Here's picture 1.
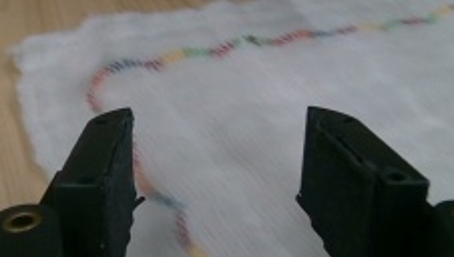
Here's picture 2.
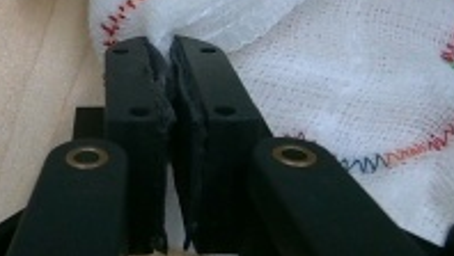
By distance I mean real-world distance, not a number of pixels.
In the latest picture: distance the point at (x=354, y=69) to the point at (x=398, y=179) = 0.030m.
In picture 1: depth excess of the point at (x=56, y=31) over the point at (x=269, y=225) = 0.023m.
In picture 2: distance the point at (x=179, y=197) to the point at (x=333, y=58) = 0.056m.
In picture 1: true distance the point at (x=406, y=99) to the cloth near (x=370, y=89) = 0.017m.
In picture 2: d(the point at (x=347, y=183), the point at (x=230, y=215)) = 0.020m.
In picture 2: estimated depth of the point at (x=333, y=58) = 0.123m.
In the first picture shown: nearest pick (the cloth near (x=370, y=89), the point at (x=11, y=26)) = The point at (x=11, y=26).
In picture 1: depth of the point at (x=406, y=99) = 0.204m.
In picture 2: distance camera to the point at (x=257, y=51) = 0.107m.
